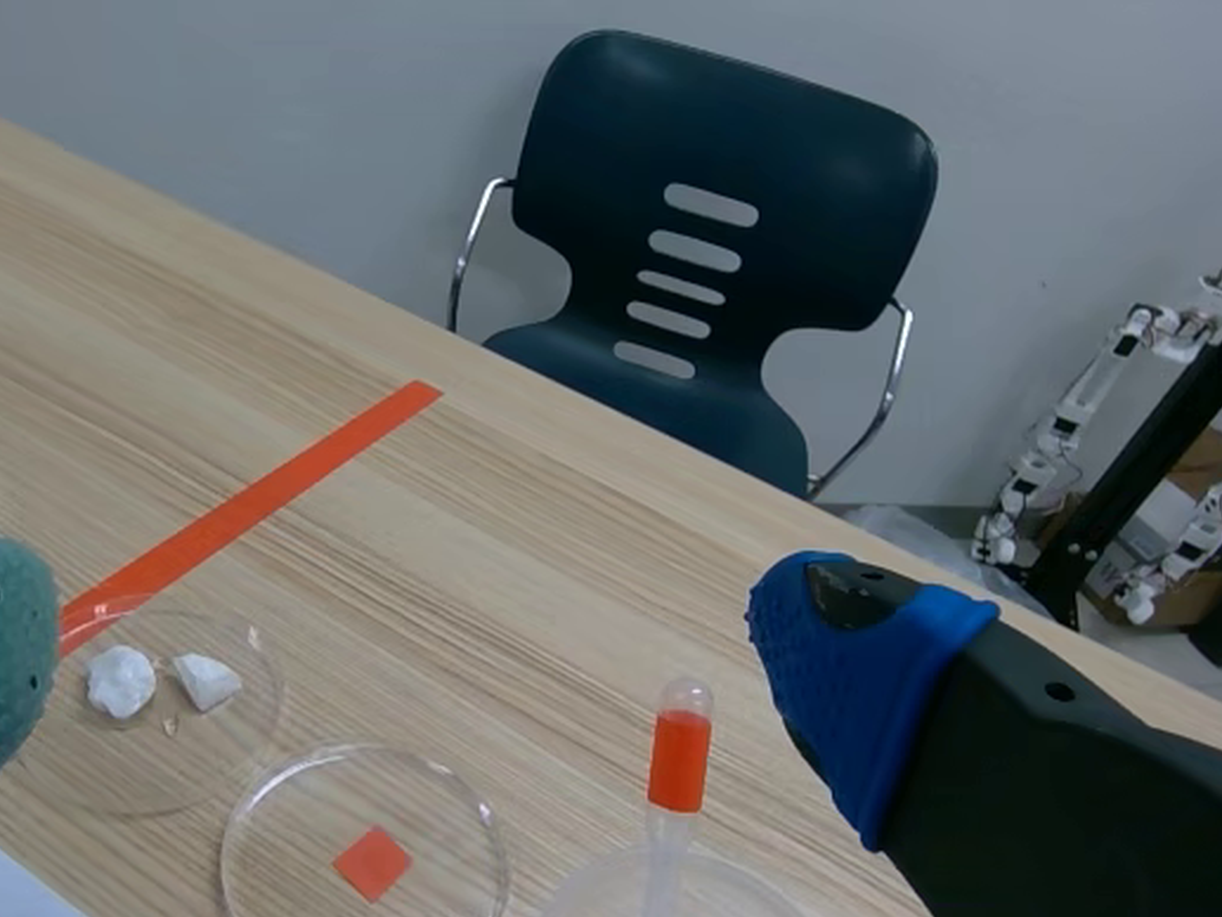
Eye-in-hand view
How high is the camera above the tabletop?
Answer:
approx. 0.278 meters
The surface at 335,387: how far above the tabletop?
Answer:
approx. 0.000 meters
